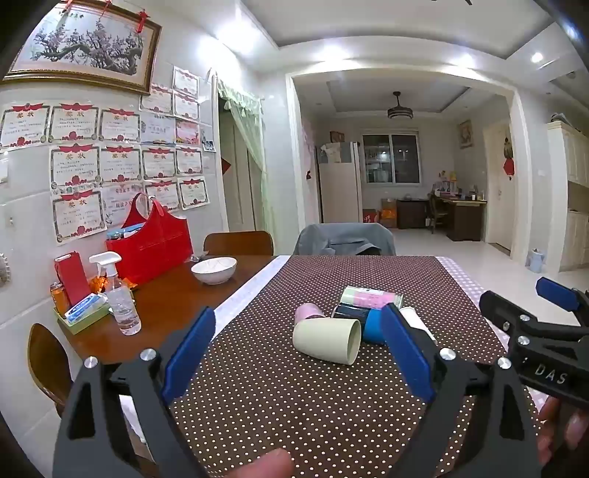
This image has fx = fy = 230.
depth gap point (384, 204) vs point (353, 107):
0.76 m.
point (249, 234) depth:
1.21 m.
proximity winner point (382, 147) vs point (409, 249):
Point (409, 249).
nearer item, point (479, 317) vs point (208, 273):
Point (479, 317).
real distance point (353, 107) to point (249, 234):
4.37 m.
